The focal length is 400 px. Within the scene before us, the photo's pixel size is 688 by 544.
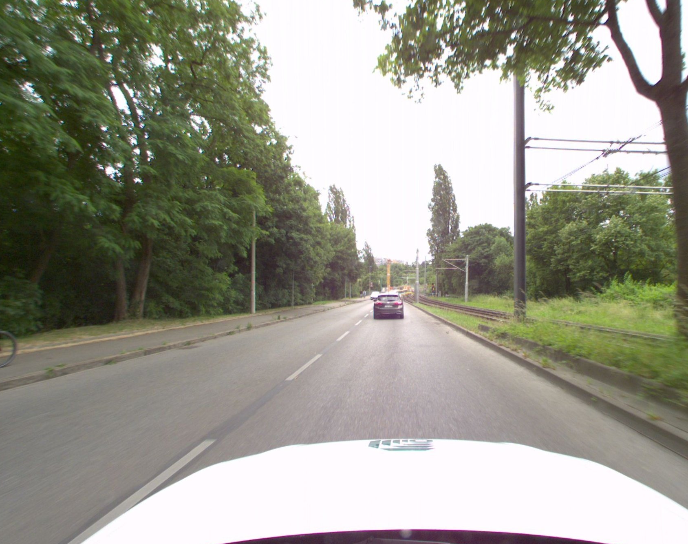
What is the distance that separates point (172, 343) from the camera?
41.6 ft

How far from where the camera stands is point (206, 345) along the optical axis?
1284cm

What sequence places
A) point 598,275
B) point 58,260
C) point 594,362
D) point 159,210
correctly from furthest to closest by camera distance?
point 598,275
point 58,260
point 159,210
point 594,362

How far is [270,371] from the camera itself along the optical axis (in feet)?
26.5

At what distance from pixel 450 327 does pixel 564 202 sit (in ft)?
91.1

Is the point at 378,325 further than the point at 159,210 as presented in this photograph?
Yes

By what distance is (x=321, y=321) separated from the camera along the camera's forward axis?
21.9m

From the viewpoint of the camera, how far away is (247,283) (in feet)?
87.7

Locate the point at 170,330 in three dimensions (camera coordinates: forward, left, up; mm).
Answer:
(16199, 6560, -2254)

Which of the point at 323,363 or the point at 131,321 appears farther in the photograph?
the point at 131,321

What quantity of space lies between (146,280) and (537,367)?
654 inches

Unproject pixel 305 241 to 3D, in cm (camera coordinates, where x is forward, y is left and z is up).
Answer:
(2591, 229, 189)

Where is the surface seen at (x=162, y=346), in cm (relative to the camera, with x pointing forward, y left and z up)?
(1188, 504, -211)

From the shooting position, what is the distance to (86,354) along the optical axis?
10.3 meters

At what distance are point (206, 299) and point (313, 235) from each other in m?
9.32

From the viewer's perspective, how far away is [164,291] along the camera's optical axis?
20833 mm

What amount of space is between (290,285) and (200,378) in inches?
1113

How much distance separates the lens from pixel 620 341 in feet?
17.1

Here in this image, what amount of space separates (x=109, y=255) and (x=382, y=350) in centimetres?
1041

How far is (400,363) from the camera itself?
8.54 metres

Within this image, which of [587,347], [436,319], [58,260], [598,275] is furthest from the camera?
[598,275]

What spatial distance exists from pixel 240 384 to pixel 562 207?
132ft

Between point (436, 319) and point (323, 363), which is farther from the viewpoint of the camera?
point (436, 319)
